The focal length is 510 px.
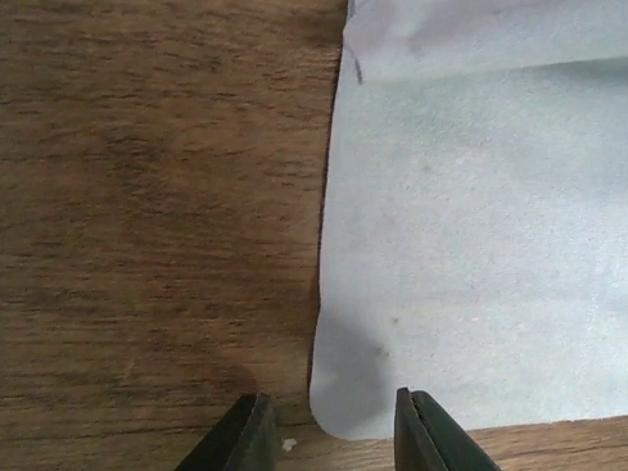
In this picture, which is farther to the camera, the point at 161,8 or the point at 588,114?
the point at 588,114

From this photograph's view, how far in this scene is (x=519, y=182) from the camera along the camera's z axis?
0.10m

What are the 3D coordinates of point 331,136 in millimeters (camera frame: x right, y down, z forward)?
(3, -17, 89)

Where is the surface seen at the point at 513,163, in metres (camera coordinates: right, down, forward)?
(0.040, -0.014, 0.098)

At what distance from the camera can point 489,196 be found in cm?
9.9

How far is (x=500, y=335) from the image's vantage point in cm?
10.6

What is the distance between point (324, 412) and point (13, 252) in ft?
0.20

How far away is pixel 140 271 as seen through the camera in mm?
87

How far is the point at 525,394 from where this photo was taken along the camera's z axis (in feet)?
0.36

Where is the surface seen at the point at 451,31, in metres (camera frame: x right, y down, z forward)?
(0.024, -0.036, 0.087)

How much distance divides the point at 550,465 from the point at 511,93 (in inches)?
3.42

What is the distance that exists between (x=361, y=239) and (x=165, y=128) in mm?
40

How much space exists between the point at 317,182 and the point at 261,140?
1.2 centimetres

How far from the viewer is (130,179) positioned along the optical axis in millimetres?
83

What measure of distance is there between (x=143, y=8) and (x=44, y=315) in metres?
0.05

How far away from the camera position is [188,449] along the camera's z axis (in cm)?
9.5

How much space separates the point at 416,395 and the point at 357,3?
2.68 inches

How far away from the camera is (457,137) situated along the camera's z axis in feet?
0.31

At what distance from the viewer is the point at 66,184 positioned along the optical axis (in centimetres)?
8.1
